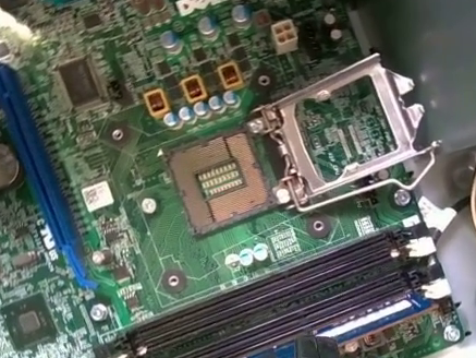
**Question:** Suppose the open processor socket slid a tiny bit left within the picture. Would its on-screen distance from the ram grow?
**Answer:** Yes.

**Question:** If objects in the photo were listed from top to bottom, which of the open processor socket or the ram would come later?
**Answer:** The ram.

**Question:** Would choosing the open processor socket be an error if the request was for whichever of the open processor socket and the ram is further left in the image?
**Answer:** No.

